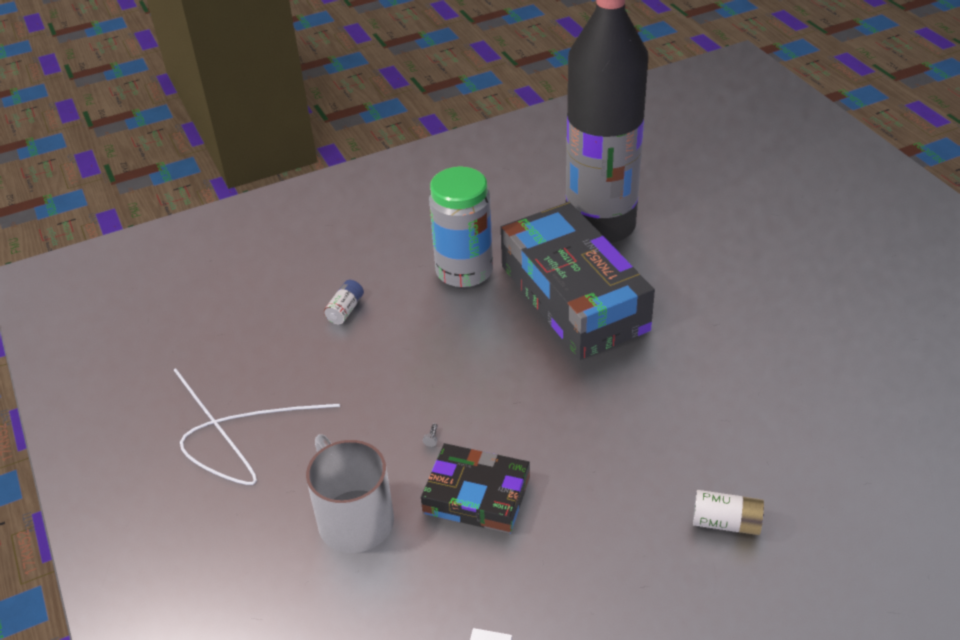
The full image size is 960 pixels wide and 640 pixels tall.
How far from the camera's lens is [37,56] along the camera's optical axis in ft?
11.413

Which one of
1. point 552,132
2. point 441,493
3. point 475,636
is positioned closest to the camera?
point 475,636

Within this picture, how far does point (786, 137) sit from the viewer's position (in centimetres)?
146.5

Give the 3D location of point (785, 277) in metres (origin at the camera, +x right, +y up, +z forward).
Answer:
(0.356, 0.049, 1.261)

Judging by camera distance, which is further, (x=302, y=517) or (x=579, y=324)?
(x=579, y=324)

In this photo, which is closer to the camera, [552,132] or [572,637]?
[572,637]

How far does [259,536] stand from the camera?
40.40 inches

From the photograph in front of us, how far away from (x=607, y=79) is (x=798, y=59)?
7.650 ft

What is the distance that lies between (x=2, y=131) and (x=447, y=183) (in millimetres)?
2423

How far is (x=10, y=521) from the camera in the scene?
2139mm

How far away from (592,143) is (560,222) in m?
0.097

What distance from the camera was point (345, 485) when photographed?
3.437 feet

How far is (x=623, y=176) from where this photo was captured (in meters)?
1.254

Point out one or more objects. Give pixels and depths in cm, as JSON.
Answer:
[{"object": "jar", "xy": [461, 226], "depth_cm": 120.1}]

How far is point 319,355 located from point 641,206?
0.456 metres

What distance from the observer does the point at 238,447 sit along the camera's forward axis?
3.632 ft

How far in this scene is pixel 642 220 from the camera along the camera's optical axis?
4.423 feet

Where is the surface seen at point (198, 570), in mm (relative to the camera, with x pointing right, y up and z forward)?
(-260, -232, 1001)
